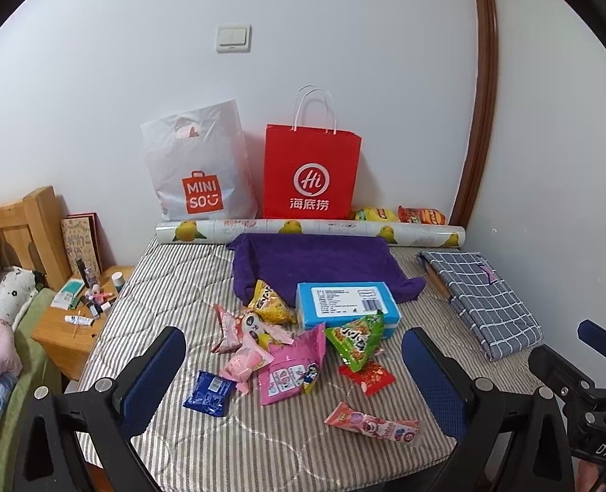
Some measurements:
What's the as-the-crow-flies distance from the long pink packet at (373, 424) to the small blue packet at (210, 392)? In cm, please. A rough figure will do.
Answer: approx 21 cm
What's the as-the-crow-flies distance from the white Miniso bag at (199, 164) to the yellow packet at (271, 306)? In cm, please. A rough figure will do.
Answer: approx 35 cm
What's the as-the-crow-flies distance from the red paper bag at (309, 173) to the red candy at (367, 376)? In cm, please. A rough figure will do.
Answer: approx 46 cm
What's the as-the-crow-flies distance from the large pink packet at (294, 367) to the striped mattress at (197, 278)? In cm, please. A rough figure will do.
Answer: approx 30 cm
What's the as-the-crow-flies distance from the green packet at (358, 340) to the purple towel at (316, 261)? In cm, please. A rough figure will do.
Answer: approx 28 cm
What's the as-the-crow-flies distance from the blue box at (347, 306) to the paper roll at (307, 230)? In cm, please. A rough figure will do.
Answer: approx 27 cm
